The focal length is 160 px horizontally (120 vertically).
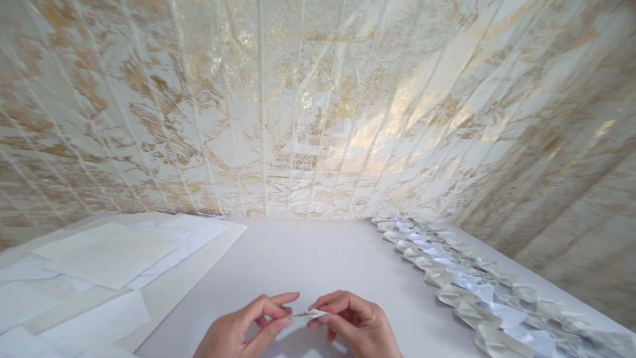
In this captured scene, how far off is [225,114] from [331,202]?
1.333 ft

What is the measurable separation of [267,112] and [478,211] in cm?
92.0

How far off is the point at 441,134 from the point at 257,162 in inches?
19.33

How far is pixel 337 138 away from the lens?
0.36 meters

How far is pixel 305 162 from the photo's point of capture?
1.301 feet

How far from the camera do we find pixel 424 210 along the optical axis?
0.61m

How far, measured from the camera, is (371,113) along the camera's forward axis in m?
0.34

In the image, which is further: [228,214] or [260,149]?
[228,214]

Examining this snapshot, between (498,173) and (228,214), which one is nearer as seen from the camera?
(228,214)

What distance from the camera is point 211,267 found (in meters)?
0.32

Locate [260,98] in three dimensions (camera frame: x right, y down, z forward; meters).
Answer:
(-0.114, -0.216, 0.308)

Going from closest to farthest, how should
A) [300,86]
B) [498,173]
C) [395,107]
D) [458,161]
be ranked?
[300,86] < [395,107] < [458,161] < [498,173]

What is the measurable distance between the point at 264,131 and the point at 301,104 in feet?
0.36

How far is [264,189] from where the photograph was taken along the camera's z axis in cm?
43.9

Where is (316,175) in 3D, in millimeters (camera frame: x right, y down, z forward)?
(-4, -20, 425)

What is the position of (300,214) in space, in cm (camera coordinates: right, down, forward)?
(-5.8, 15.2, 53.1)

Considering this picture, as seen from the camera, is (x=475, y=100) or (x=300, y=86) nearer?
(x=300, y=86)

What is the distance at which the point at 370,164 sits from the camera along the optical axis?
0.43m

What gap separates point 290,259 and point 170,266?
232mm

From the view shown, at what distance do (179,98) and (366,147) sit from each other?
40.9 centimetres

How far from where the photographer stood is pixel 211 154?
0.36 m

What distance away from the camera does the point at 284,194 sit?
1.506 ft

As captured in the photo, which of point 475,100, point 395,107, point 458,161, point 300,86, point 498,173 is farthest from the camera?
point 498,173
